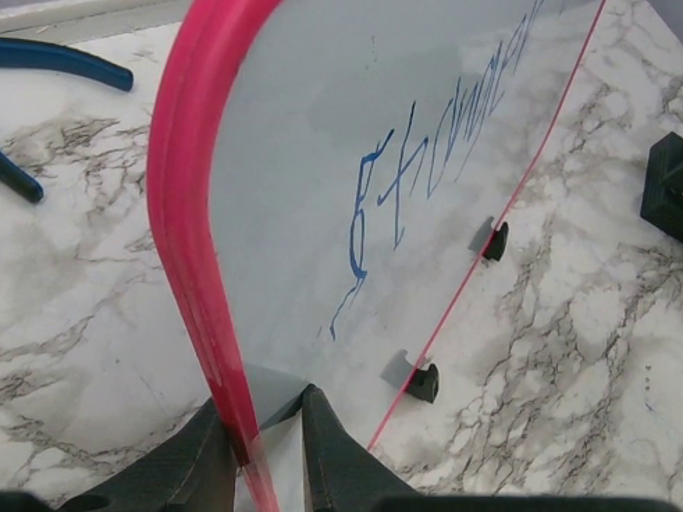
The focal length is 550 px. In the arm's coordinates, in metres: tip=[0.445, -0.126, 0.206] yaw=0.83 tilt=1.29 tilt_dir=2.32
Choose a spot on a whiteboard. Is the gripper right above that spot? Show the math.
Whiteboard: at (377, 127)
Going straight down, the gripper lands at: (269, 401)
Offset right in the picture: about 0.006 m
Offset up in the picture: about 0.038 m
Picture right, in the arm's axes = (cos(yaw), sin(yaw)) = (cos(0.83), sin(0.83)) = (0.675, 0.738)
Picture up, in the arm's axes = (-sin(yaw), cos(yaw)) = (-0.738, 0.675)
Move = offset right * picture right + offset up * picture up = 0.006 * (0.675, 0.738) + 0.038 * (-0.738, 0.675) = (-0.024, 0.030) m
Target = tip + move = (0.445, -0.126) + (-0.024, 0.030) = (0.421, -0.096) m
Distance to move = sqrt((-0.024)^2 + 0.030^2) = 0.038 m
Lined up (within 0.02 m)? 0.038 >= 0.02, so no
